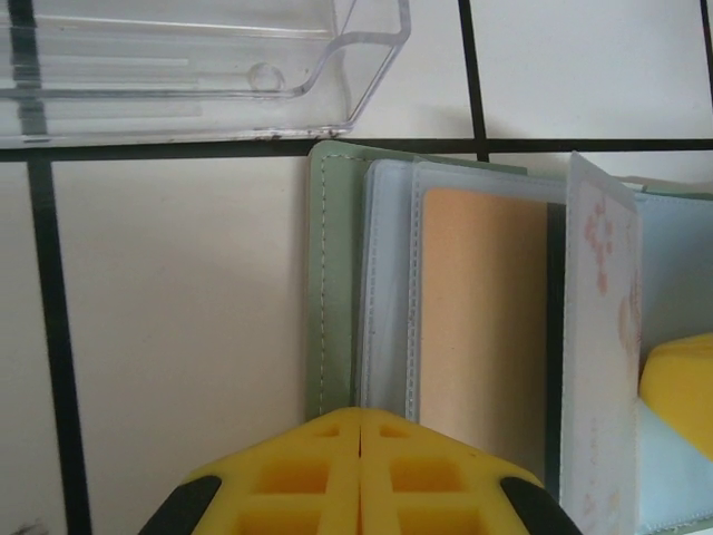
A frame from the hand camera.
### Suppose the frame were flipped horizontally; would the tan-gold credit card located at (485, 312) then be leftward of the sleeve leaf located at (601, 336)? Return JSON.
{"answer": "no"}

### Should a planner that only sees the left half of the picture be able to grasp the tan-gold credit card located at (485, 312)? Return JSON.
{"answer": "no"}

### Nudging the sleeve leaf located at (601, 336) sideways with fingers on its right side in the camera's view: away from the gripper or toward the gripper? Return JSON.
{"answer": "toward the gripper"}

